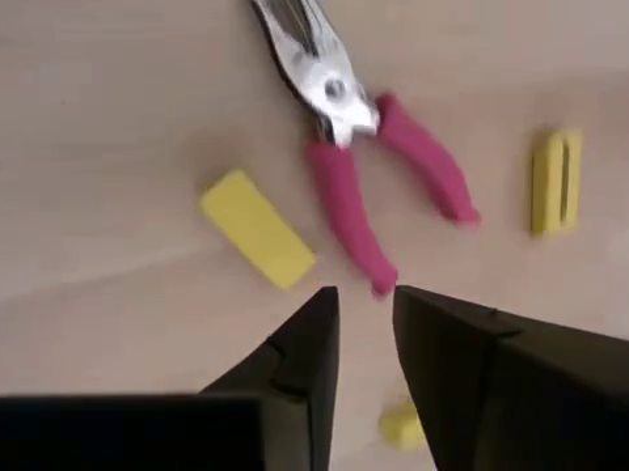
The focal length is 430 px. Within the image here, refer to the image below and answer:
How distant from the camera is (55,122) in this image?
141mm

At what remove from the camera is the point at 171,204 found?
161 mm

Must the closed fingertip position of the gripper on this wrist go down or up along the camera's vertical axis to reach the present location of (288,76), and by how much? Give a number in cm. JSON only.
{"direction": "up", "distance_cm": 7.6}

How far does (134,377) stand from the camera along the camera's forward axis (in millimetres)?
179

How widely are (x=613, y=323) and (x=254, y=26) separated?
11.41 inches

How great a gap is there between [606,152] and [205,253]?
0.713 feet

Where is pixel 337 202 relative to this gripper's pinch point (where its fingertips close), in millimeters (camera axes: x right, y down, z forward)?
(-5, -32, 66)

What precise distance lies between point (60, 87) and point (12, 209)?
0.044 metres

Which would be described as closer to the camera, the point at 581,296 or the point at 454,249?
the point at 454,249

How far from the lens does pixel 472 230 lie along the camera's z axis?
0.212 meters

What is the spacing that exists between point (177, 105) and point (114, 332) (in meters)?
0.092

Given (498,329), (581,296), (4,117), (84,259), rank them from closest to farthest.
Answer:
(498,329) → (4,117) → (84,259) → (581,296)

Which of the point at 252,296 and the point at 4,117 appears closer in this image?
the point at 4,117

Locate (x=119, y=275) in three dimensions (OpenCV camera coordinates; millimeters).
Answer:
(-74, 15, 164)

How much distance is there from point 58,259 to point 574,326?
28.5 cm

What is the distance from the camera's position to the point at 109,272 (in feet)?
0.532

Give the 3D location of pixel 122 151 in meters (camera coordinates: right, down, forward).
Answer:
(-0.067, -0.029, 0.150)

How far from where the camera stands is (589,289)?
258 mm

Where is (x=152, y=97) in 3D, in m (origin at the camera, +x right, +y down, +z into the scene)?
(-0.055, -0.048, 0.148)

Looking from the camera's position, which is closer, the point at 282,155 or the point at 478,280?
the point at 282,155

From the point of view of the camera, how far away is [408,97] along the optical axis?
178 mm

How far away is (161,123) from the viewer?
0.496 ft

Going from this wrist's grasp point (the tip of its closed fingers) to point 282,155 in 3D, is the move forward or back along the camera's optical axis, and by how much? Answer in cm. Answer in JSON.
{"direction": "forward", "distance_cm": 6.0}

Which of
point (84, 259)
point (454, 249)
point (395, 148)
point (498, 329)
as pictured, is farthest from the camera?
point (454, 249)

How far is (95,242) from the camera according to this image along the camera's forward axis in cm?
15.7

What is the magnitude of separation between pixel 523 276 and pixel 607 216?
0.065 metres

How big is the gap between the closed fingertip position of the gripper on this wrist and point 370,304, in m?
0.100
